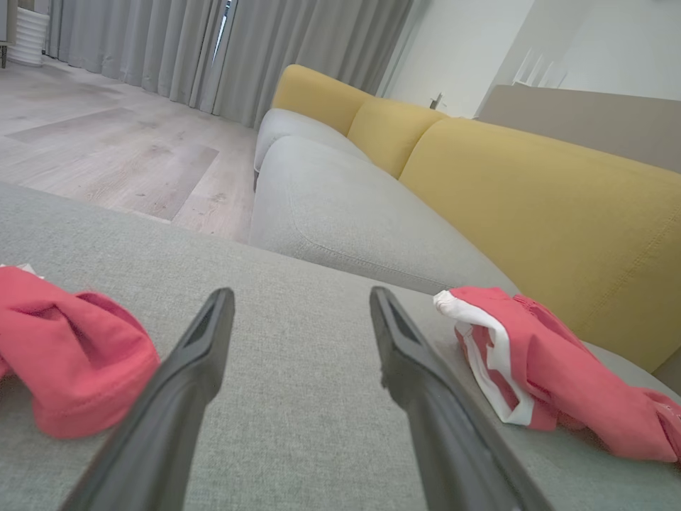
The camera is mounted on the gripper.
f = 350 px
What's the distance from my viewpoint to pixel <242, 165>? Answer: approx. 2.060 metres
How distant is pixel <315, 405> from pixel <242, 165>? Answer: approx. 2.040 metres
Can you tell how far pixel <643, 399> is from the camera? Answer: approx. 0.300 metres
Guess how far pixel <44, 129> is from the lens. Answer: approx. 1.349 metres
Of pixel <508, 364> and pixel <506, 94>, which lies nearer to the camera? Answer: pixel <508, 364>
